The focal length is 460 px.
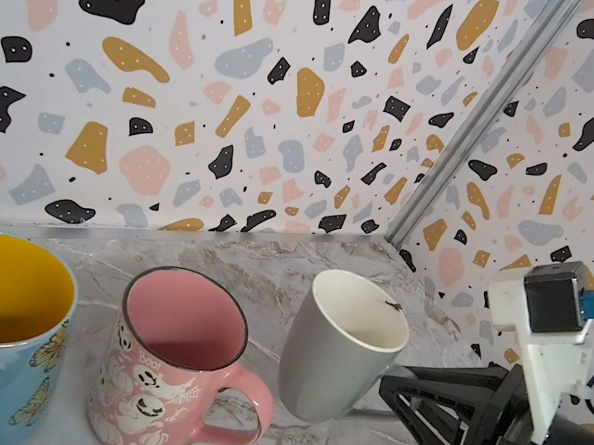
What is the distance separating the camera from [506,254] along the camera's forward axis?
2.442 ft

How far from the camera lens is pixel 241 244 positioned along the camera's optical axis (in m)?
0.61

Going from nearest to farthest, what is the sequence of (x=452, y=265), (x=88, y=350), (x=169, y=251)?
(x=88, y=350), (x=169, y=251), (x=452, y=265)

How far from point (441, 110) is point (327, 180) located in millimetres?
206

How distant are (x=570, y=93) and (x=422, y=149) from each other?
21.7cm

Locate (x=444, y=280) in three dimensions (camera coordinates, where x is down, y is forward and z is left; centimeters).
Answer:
(10.2, 81.7, -26.4)

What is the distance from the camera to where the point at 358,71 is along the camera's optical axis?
60.0cm

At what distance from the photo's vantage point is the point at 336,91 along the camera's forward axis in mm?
601

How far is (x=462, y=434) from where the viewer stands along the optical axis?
282 mm

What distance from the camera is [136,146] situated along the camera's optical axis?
1.650 ft

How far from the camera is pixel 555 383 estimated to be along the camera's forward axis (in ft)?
0.84

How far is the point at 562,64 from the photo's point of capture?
0.71m

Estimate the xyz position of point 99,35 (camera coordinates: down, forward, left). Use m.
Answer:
(-0.143, 0.421, 0.166)

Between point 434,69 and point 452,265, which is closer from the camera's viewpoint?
point 434,69

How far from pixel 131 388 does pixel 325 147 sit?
43.4cm

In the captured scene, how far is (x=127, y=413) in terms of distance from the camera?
303 millimetres

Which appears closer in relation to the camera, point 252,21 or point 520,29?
point 252,21

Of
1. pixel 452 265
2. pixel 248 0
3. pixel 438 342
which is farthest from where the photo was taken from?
pixel 452 265

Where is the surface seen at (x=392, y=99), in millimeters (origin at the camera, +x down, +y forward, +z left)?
(-151, 662, -131)

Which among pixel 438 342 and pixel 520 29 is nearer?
pixel 438 342

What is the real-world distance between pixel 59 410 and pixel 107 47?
287 millimetres

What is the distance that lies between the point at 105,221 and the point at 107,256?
0.240 feet

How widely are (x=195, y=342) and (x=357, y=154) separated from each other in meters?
0.42
